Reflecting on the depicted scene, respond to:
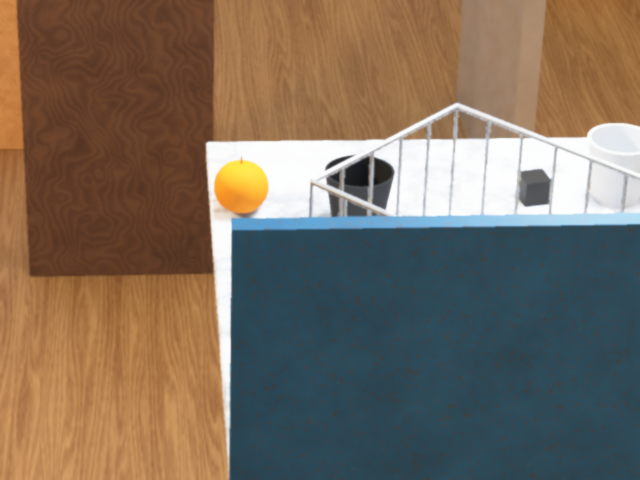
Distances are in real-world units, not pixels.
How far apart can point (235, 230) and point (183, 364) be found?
7.299 feet

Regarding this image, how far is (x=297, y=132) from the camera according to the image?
4746mm

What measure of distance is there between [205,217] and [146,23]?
43.7 cm

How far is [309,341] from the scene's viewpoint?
5.759 ft

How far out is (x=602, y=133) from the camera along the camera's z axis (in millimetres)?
2591

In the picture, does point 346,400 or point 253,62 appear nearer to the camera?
point 346,400

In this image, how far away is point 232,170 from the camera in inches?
98.75

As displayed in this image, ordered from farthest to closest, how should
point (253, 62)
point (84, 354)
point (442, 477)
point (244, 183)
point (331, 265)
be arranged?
point (253, 62)
point (84, 354)
point (244, 183)
point (442, 477)
point (331, 265)

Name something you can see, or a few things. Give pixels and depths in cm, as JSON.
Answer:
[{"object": "cup", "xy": [620, 153], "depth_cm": 252.5}]

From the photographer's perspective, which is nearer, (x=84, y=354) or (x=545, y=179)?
(x=545, y=179)

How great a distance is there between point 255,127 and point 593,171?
7.402ft

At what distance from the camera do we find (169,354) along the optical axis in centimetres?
392.7

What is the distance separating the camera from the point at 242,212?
2525 millimetres

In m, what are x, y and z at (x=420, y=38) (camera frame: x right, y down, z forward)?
(0.254, -0.509, 5.217)

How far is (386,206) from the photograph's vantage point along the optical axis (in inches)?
97.92

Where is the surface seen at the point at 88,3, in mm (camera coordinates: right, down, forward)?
(-434, -443, 3869)

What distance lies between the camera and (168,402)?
3788 mm

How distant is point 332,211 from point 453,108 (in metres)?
0.229
